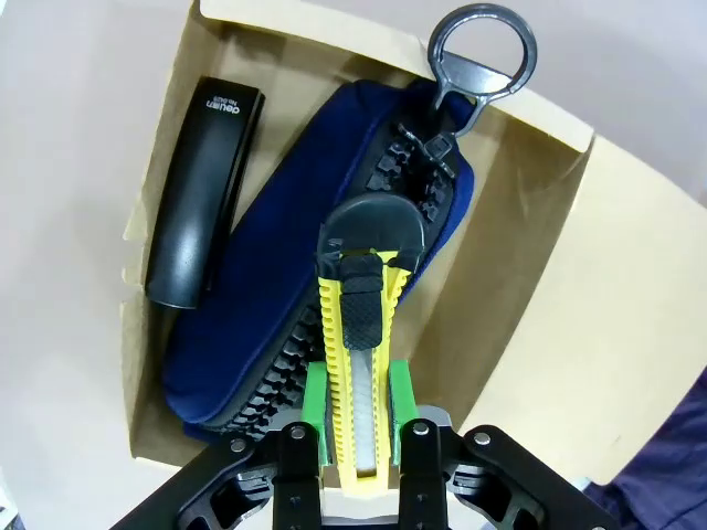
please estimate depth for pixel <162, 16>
about 17.9 cm
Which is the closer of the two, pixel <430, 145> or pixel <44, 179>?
pixel <430, 145>
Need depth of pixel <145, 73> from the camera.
about 19.1 cm
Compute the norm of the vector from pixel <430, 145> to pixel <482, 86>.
about 3.2 cm
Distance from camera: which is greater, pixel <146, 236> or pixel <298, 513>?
pixel <146, 236>
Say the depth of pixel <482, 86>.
about 13.8 cm
